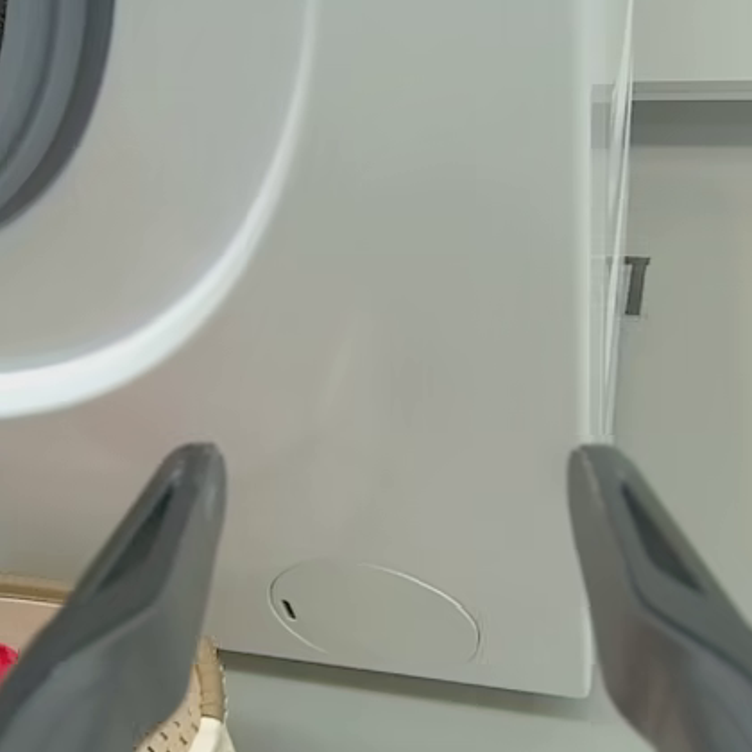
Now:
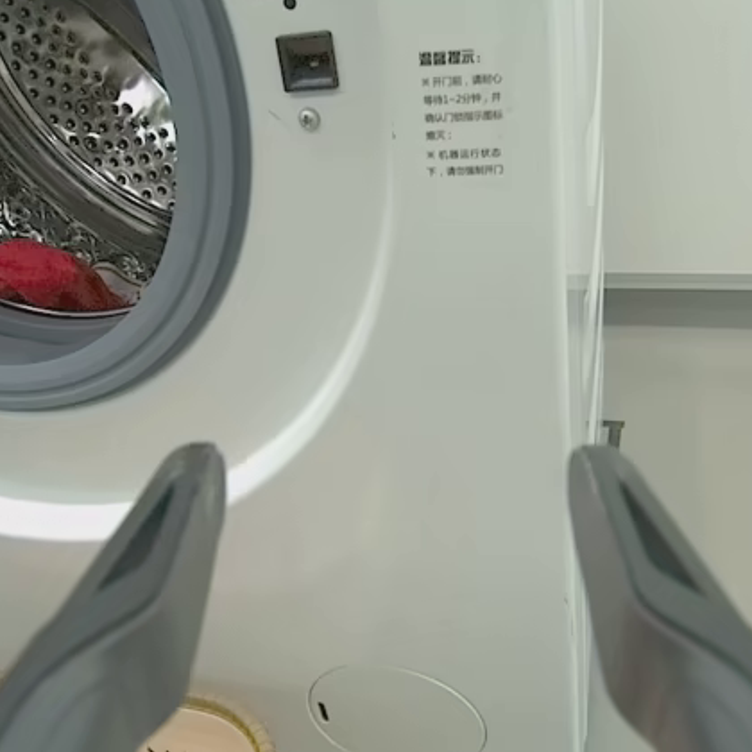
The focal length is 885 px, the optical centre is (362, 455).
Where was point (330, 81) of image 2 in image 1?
out of view
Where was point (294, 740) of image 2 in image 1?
[255, 636]
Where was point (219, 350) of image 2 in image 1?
[106, 163]
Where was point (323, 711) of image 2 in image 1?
[288, 609]
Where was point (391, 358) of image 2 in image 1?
[332, 168]
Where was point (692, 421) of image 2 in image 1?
[727, 256]
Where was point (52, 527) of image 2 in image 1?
out of view
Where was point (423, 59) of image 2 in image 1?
out of view
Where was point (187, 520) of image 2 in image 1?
on the gripper
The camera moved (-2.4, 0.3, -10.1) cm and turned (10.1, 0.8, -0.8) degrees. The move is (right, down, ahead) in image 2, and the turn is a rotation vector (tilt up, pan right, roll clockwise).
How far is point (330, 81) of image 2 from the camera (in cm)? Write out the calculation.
In image 1: out of view, so can't triangulate
Estimated depth ≈ 33.0 cm
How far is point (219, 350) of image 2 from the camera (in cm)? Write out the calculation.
In image 1: (106, 163)
Lens distortion: small
Corrected for the turn = (106, 163) rotated by (-10.1, -0.8, 0.8) degrees = (106, 324)
Parallax in x = 106 − 219 = -113 px
Pixels from centre = 106 − 362 = -256 px
Depth = (focal length × move right − pixels from centre × move ahead) / parallax = (885 × (-2.4) − (-256) × (-10.1)) / (-113) = (-2124 − 2585.6) / (-113) = -4709.6 / (-113) = 41.7 cm
